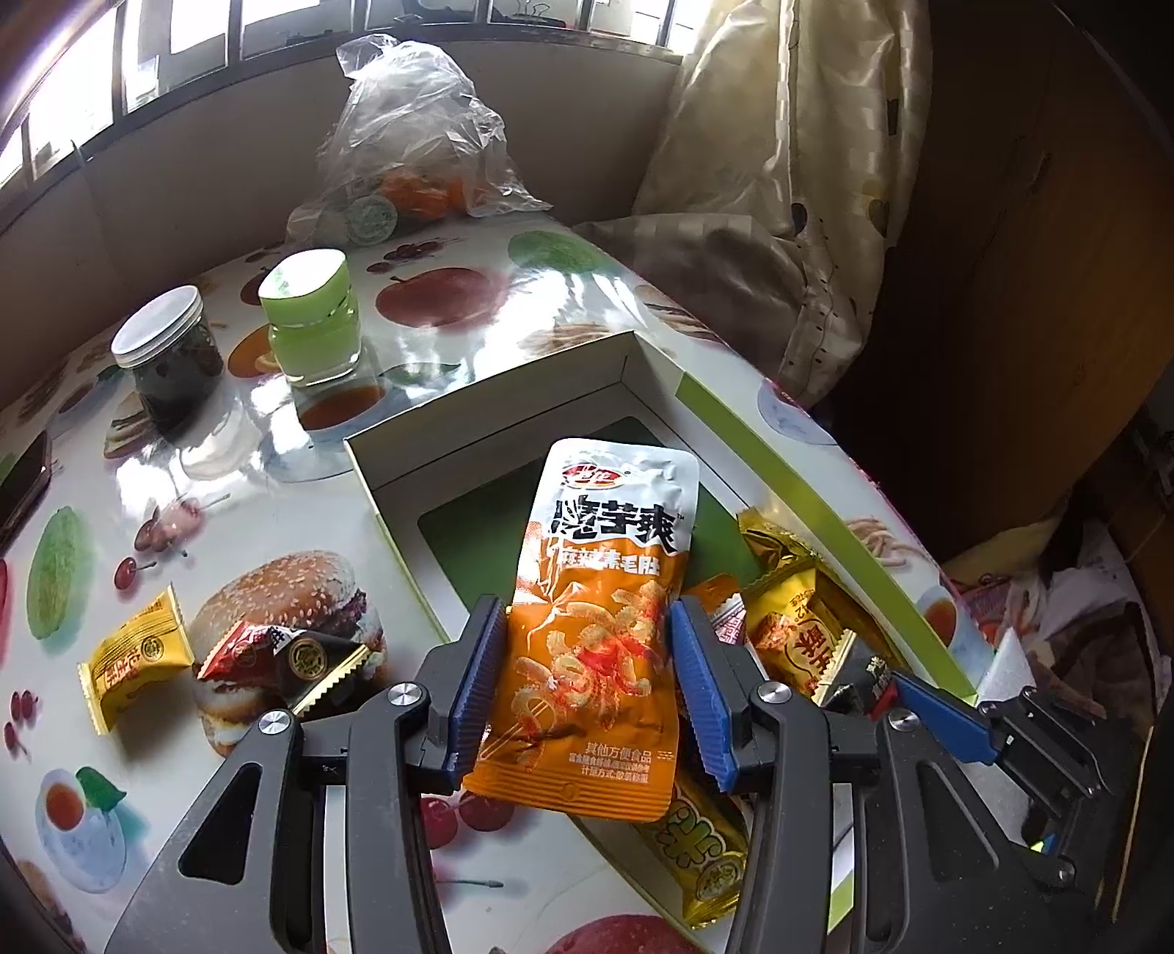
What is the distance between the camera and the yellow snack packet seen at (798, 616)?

About 5.8 in.

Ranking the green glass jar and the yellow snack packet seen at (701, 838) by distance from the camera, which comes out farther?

The green glass jar.

